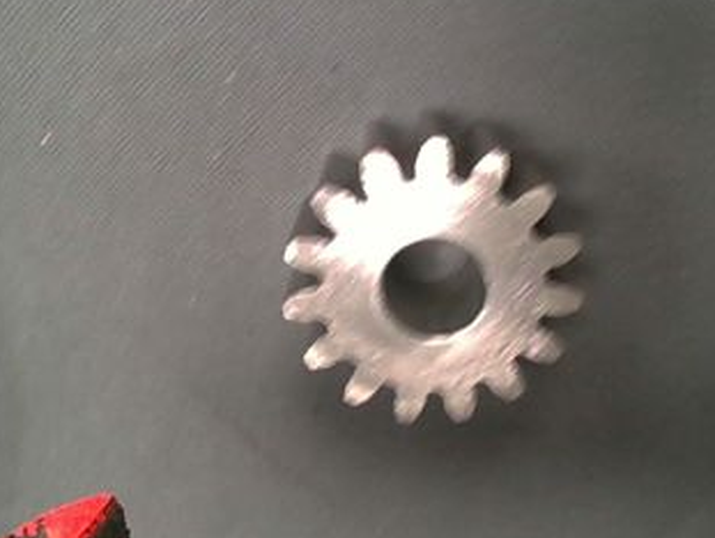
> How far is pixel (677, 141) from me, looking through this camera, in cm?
13.7 centimetres
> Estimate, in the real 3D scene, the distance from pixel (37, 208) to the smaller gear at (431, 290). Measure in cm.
6.2 centimetres
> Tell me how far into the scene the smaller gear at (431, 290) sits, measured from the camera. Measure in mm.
137 millimetres
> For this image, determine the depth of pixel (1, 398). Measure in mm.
155 millimetres
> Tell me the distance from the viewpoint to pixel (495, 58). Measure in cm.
13.4 centimetres
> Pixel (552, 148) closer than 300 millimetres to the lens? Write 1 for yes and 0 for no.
1
